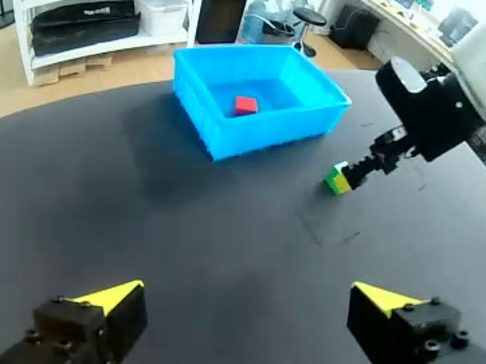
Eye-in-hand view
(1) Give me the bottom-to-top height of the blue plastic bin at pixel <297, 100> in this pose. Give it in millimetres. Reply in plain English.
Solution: It's 73mm tall.
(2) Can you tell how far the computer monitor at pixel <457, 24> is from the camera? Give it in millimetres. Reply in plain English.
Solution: About 1735mm from the camera.
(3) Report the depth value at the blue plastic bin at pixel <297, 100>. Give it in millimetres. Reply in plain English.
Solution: It's 483mm away.
